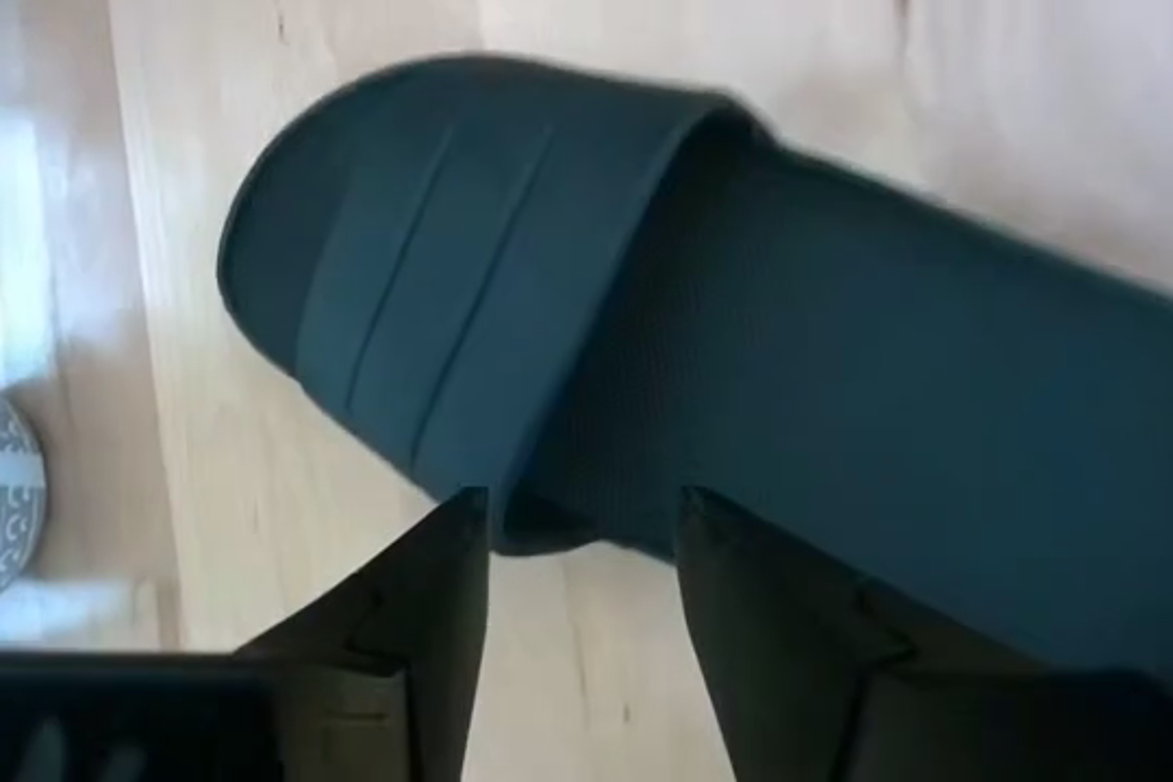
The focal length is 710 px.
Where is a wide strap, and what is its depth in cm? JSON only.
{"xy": [511, 155], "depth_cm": 12.4}
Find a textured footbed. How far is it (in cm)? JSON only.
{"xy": [859, 366], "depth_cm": 12.3}
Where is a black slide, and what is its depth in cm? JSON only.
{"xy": [448, 237], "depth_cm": 12.4}
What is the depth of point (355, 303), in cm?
13.2
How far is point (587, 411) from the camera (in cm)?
13.4
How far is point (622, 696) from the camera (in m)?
0.173
